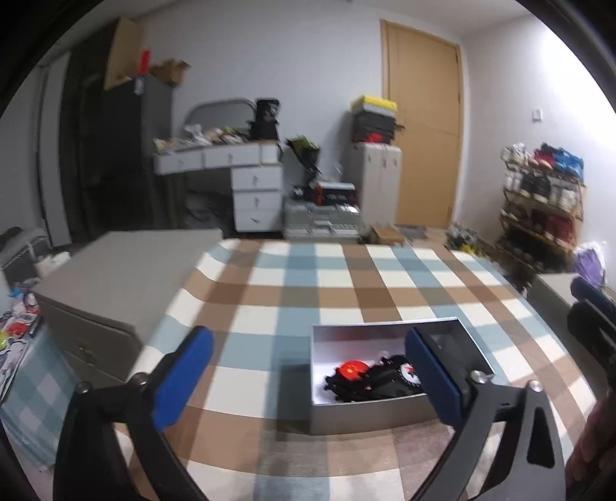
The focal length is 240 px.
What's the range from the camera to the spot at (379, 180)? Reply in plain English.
Around 59.5 inches.
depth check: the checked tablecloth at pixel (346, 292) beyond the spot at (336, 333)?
yes
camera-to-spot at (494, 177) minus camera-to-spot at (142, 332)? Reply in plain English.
50.7 inches behind.
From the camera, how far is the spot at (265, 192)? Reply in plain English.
I'd say 61.4 inches.
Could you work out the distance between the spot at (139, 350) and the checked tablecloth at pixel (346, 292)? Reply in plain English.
13.6 inches or so.
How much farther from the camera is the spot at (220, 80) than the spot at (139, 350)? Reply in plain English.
48.9 inches more distance.
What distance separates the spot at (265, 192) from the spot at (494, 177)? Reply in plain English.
Close to 78.1 inches.
